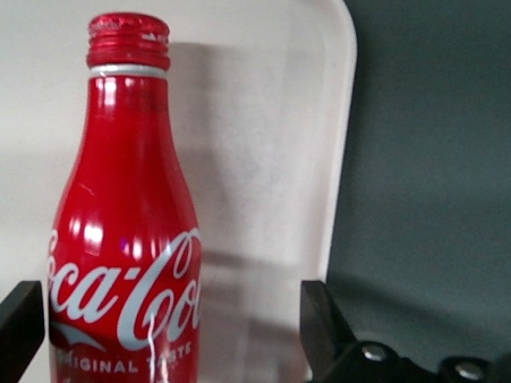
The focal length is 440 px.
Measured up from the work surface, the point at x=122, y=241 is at 56 millimetres.
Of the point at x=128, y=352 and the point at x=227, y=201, the point at x=227, y=201 is lower.
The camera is 180 millimetres above the work surface.
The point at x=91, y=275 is 58 millimetres above the work surface.
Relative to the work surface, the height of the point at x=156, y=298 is 53 millimetres.
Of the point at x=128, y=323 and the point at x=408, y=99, the point at x=408, y=99 is lower.
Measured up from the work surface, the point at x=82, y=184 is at 51 millimetres.
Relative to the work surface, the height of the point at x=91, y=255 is 58 millimetres.
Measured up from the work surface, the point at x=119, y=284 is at 58 millimetres.
